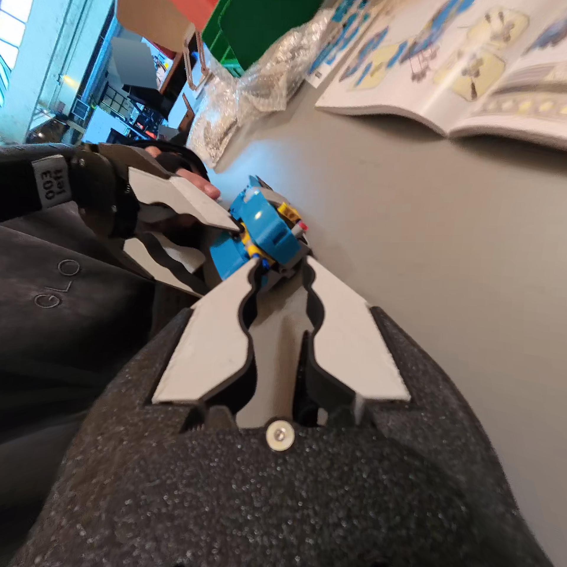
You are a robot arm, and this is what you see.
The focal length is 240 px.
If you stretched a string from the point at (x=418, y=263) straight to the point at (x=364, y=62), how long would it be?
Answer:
216 mm
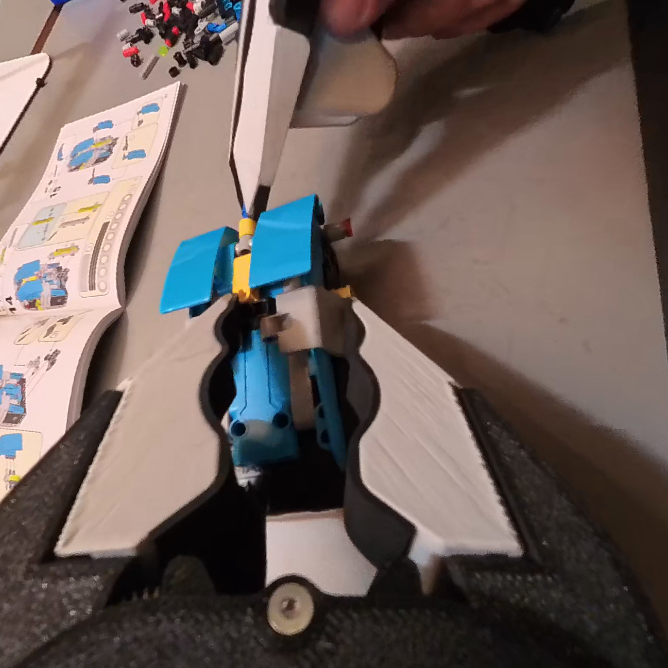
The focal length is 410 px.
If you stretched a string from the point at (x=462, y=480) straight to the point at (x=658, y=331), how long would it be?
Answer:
120 mm
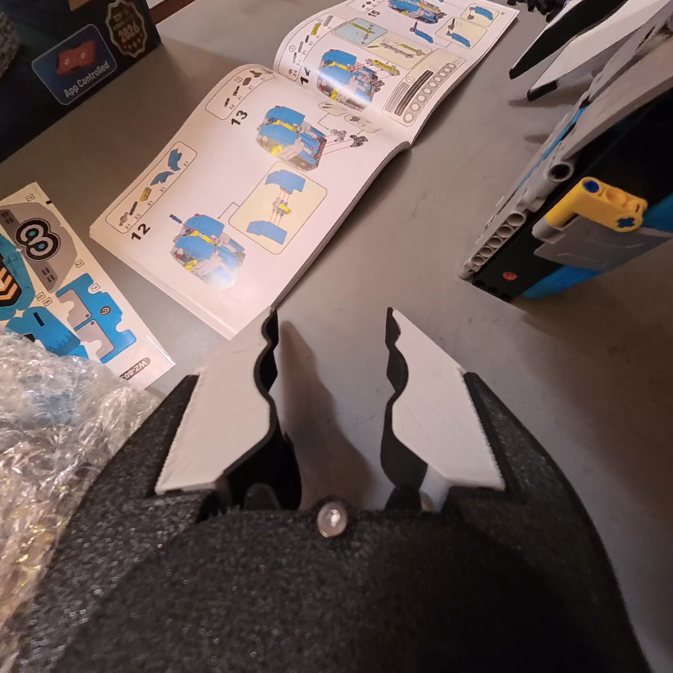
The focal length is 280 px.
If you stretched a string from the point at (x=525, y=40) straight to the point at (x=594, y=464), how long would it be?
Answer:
332 mm
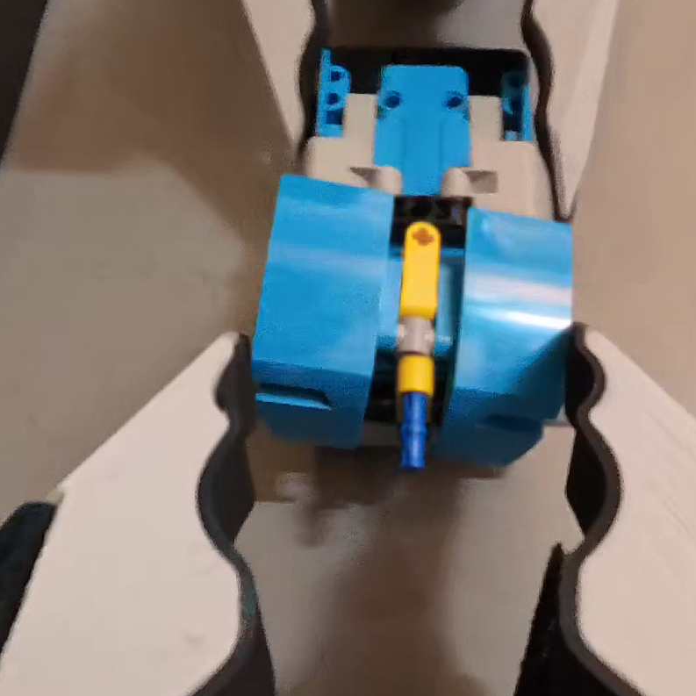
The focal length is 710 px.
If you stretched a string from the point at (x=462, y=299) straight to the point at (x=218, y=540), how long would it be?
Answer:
78 mm
